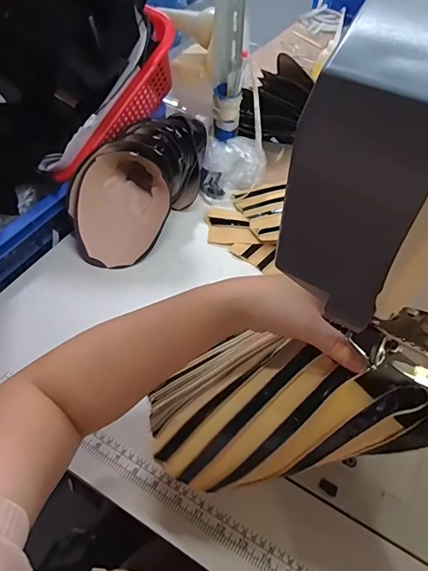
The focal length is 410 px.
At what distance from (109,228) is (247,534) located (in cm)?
43.6

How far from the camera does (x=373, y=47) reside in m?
0.13

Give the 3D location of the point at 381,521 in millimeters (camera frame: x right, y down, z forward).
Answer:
(170, 238, 412)

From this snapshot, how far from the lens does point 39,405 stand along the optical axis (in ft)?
1.04

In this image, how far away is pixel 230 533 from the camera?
1.333 ft

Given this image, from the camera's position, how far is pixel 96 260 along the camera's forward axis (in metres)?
0.60

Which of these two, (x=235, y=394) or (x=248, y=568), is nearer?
(x=235, y=394)

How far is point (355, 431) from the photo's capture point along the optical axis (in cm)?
30.9

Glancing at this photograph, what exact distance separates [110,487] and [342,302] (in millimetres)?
327

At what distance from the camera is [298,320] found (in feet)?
1.03

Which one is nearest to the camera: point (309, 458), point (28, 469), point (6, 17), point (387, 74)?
point (387, 74)

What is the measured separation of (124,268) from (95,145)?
0.20 m

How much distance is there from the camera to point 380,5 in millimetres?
131

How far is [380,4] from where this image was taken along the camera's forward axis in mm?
131

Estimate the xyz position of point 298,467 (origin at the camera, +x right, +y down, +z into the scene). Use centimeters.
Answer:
(6.9, 15.1, 33.7)

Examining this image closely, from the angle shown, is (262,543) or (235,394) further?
(262,543)

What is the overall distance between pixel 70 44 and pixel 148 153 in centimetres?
19.4

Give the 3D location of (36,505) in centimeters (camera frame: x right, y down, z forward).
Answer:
(-13.1, 16.2, 30.0)

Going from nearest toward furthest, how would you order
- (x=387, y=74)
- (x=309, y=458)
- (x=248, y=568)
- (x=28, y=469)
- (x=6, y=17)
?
(x=387, y=74) < (x=28, y=469) < (x=309, y=458) < (x=248, y=568) < (x=6, y=17)

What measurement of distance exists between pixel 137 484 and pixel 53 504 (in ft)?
2.53

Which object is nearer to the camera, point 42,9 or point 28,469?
point 28,469

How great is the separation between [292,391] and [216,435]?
7.5cm

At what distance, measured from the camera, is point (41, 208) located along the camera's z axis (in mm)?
590
